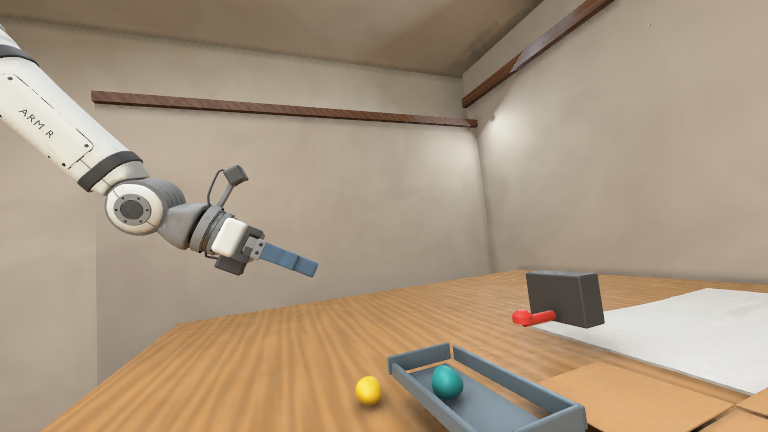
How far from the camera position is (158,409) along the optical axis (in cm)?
51.7

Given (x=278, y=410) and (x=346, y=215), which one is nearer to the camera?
(x=278, y=410)

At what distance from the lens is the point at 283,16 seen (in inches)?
67.52

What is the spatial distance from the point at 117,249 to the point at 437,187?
1743 mm

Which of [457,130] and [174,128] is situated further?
[457,130]

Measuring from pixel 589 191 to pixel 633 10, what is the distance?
2.518 ft

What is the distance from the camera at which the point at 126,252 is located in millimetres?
1395

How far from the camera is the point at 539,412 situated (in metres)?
0.406

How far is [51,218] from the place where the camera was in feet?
4.982

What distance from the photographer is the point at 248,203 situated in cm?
160.7

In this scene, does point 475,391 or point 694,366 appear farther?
point 694,366

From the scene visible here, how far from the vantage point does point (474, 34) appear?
2026mm

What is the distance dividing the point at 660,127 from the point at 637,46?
1.180 feet

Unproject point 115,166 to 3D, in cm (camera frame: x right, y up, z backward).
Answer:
(-32.9, 6.1, -37.2)

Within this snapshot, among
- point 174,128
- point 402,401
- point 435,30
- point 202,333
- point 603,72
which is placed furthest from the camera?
point 435,30

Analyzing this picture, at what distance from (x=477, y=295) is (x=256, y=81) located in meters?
1.843

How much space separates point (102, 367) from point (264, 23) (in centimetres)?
189.9

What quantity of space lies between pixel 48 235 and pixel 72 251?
127 mm

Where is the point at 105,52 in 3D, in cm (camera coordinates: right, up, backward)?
(-154.5, 90.7, -168.3)

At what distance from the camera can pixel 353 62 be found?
2207 mm

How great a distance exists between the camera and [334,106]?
2133 mm

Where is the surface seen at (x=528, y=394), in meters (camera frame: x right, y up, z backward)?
(0.170, -0.209, -0.356)

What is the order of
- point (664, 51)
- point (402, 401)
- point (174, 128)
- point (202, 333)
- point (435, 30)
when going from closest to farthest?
1. point (402, 401)
2. point (202, 333)
3. point (664, 51)
4. point (174, 128)
5. point (435, 30)
